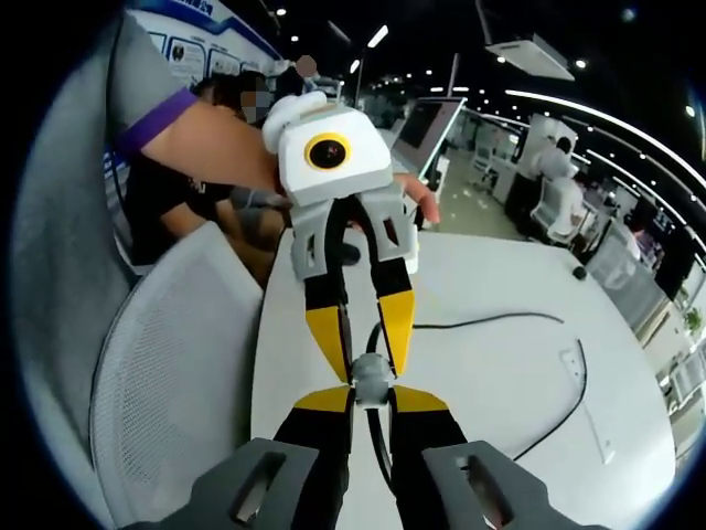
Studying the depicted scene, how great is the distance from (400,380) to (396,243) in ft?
0.75

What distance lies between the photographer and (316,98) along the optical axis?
0.436 feet

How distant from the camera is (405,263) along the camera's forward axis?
14.2 cm

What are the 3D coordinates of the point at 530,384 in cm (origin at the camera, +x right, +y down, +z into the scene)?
(29.0, 19.2, 29.8)

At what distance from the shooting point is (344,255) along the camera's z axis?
466 millimetres

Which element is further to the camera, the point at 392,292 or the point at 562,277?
the point at 562,277

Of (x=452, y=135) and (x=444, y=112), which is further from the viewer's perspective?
(x=452, y=135)

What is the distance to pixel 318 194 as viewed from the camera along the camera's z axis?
6.19 inches

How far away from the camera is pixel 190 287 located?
9.35 inches

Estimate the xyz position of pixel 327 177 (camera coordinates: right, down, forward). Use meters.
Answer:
(-0.024, -0.064, 0.142)

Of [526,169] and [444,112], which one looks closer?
[444,112]

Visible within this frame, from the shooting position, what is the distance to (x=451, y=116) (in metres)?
0.43

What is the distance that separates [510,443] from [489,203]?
393.0cm

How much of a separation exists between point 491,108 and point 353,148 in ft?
18.21

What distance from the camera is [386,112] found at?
3.77 metres

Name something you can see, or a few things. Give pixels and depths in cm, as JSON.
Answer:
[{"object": "gland", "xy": [372, 381], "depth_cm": 10.8}]

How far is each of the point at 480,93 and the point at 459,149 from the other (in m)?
1.53

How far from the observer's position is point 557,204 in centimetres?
180.4
